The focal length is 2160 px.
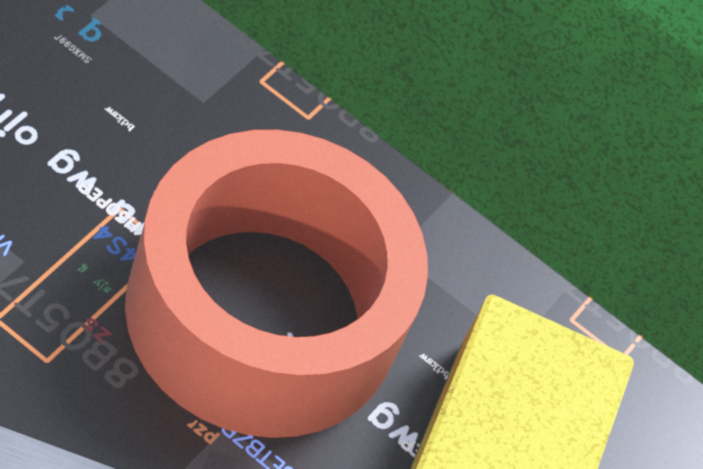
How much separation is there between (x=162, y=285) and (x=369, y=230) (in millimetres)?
89

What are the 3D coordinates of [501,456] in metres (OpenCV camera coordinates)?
(0.054, 0.080, 0.777)

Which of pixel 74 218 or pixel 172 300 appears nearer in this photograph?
pixel 172 300

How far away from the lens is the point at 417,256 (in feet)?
2.647

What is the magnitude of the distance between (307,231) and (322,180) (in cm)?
3.4

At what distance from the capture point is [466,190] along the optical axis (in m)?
1.248

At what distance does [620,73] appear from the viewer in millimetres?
1112

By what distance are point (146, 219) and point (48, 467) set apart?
0.315ft

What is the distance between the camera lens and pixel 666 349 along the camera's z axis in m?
1.226

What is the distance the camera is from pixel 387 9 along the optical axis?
119.3 centimetres

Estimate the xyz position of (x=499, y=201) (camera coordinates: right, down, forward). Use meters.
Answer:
(0.084, -0.019, 1.237)

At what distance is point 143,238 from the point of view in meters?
0.784

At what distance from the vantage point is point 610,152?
3.783 feet

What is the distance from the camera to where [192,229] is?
0.822 metres

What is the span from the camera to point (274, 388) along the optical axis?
77.5cm

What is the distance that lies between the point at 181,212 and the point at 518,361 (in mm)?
137

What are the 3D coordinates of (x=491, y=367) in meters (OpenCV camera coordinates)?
(0.051, 0.049, 0.797)

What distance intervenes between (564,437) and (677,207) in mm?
382

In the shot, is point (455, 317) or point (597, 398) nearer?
point (597, 398)

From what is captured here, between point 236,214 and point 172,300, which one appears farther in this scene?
point 236,214

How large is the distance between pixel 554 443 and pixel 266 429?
0.106 metres
